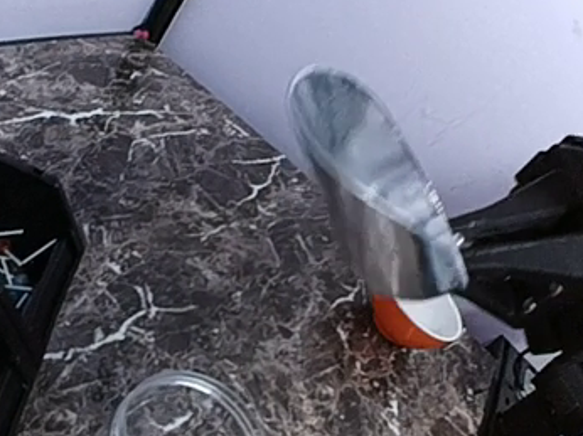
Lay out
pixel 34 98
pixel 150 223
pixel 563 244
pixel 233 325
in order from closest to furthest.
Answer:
1. pixel 563 244
2. pixel 233 325
3. pixel 150 223
4. pixel 34 98

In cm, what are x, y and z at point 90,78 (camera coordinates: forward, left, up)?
(66.0, 23.9, 17.4)

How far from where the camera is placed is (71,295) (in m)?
0.41

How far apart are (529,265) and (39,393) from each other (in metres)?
0.30

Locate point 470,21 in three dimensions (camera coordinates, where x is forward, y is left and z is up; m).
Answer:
(0.721, -0.241, 0.264)

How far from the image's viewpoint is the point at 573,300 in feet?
0.78

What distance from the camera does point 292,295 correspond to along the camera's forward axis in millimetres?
578

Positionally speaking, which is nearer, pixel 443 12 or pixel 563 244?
pixel 563 244

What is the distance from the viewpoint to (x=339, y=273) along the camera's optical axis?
664 mm

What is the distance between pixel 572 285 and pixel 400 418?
35.1cm

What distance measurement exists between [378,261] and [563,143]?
150 mm

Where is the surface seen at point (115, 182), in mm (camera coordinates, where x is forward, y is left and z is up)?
(540, 169, 36)

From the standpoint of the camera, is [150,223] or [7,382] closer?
[7,382]

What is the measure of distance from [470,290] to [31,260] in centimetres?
30.3

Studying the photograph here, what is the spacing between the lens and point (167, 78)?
0.78 m

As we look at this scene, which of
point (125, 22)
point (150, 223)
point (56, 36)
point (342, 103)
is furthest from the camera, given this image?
point (125, 22)

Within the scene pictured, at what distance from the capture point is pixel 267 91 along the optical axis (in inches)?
34.38

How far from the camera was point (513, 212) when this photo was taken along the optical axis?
24.0 cm

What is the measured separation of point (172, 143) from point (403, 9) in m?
0.37

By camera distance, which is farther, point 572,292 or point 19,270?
point 19,270

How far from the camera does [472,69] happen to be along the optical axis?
29.09 inches

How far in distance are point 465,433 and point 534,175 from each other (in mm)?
405

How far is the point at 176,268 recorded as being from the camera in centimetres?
50.5
